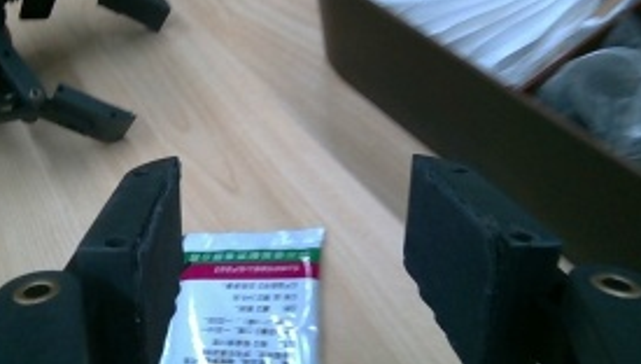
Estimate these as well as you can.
Prompt: Which is closer to where the photo was taken from, the spot at (182, 24) or the sachet @ (245, 334)?
Response: the sachet @ (245, 334)

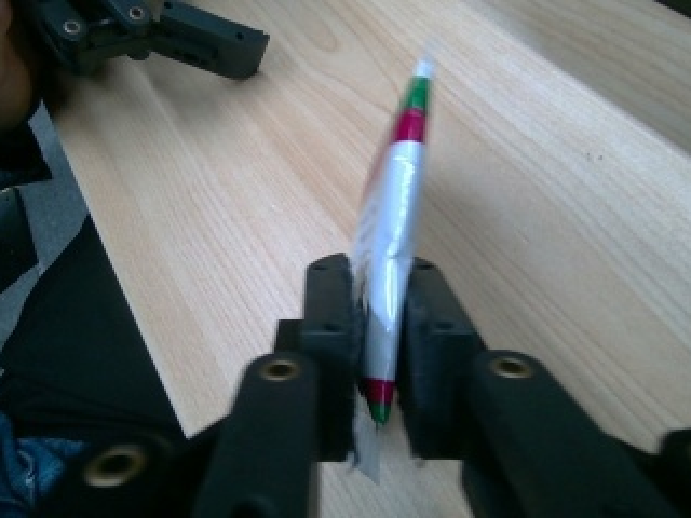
Prompt: Which is closer to where the photo was taken from, the spot at (115, 162) or the packet @ (391, 229)?
Response: the packet @ (391, 229)

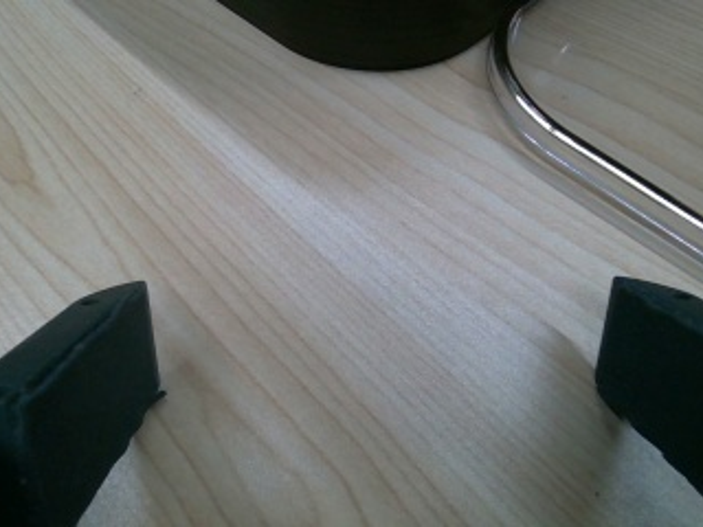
Prompt: Which is closer to where the photo was taken from, the spot at (565, 106) or the spot at (227, 468)?
Response: the spot at (227, 468)

